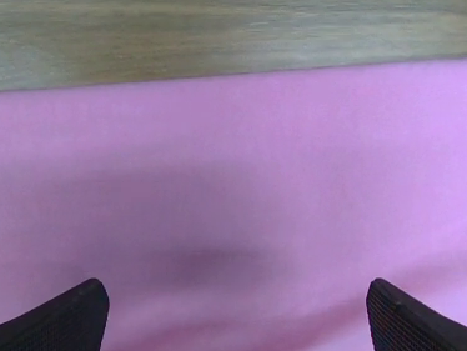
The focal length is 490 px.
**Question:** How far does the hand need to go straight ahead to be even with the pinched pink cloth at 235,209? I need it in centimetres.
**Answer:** Around 3.7 centimetres.

